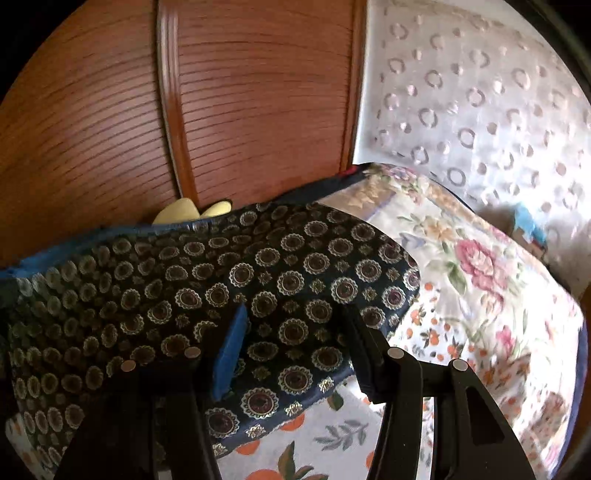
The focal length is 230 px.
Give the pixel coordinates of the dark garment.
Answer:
(236, 292)

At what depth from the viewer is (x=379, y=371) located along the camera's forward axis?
66mm

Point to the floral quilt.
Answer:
(477,266)

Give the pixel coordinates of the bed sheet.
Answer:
(332,439)

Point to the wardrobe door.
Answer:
(259, 103)
